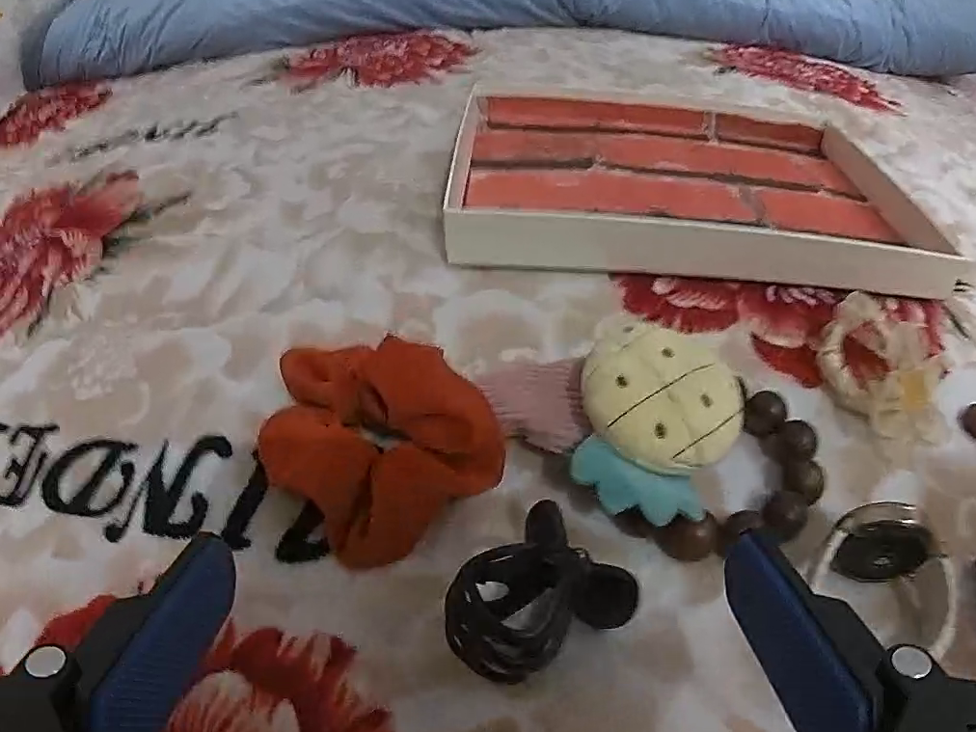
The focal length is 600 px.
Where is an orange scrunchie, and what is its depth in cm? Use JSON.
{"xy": [377, 498], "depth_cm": 19.4}
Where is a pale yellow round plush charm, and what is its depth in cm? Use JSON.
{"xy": [661, 397], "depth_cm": 19.5}
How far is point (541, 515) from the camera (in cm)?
17.8
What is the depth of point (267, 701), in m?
0.16
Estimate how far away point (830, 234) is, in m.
0.35
